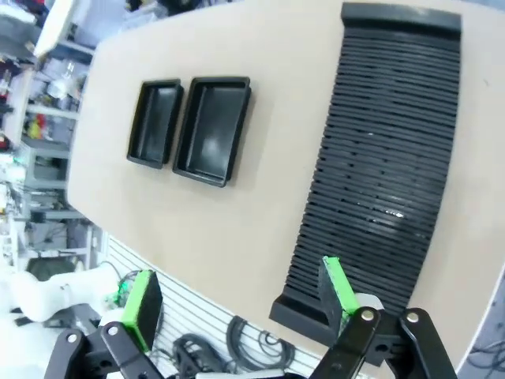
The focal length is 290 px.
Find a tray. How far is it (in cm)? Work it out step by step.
Location: (218, 100)
Edge pixels: (199, 180), (223, 77)
Span in pixels = √((223 - 199)² + (180 - 77)²) = 106 px
Real span ≈ 18.9 cm
Depth = focal length × real span / span in pixels = 290 × 18.9 / 106 = 51.7 cm
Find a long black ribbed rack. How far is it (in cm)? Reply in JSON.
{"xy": [375, 193], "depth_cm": 34.7}
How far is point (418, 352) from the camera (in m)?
0.075
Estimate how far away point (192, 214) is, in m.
0.543
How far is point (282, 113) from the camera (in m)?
0.444
